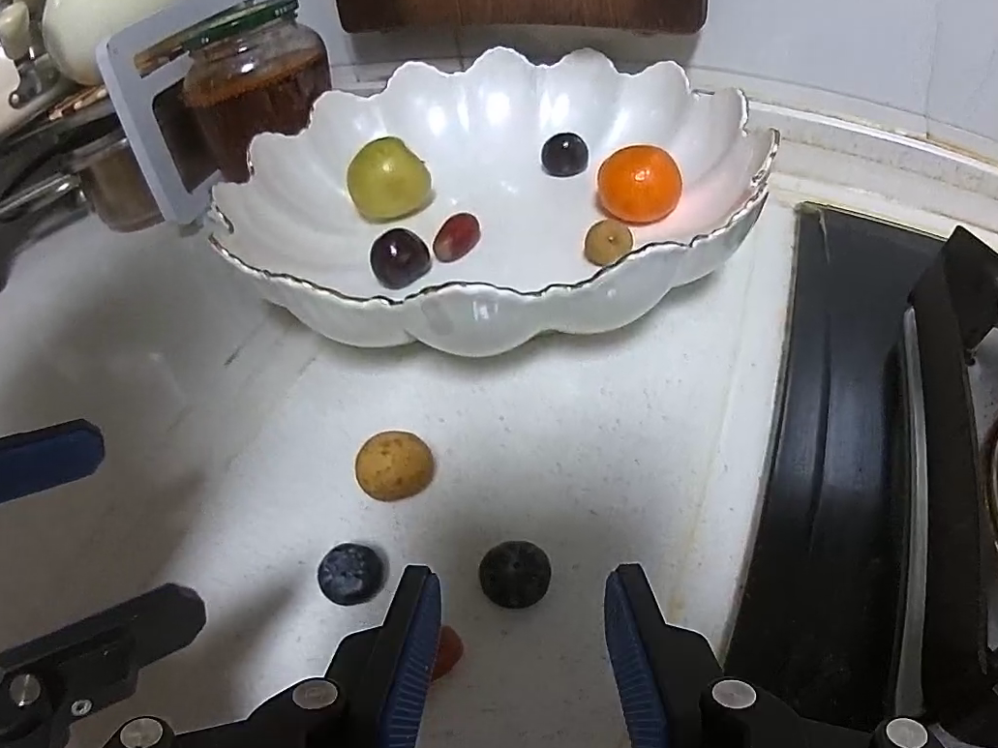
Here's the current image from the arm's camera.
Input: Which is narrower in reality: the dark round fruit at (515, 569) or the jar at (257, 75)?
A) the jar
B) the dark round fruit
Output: B) the dark round fruit
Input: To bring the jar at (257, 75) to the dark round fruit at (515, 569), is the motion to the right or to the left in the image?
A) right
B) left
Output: A) right
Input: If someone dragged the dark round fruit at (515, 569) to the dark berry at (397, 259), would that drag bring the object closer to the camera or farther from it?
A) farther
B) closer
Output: A) farther
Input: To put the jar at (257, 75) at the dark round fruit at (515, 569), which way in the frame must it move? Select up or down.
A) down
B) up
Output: A) down
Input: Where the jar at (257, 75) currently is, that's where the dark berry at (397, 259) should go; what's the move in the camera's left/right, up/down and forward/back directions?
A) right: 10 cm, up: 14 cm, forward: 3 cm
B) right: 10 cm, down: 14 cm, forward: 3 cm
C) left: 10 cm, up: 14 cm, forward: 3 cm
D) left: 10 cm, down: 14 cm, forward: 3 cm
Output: C) left: 10 cm, up: 14 cm, forward: 3 cm
